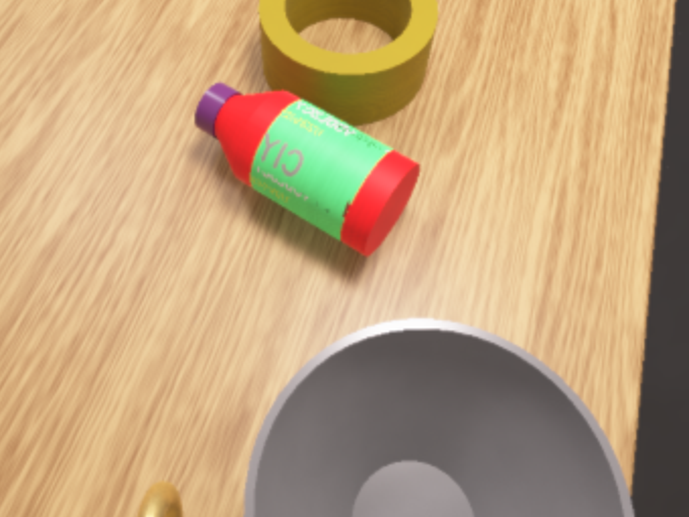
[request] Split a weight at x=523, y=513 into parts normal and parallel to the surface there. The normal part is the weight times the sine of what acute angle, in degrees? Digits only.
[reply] 35
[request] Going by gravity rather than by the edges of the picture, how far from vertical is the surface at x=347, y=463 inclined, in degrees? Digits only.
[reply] 37
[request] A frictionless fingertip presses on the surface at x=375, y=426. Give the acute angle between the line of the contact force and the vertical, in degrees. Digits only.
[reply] 54
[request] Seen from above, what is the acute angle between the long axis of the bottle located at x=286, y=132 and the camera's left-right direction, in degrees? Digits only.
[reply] 33
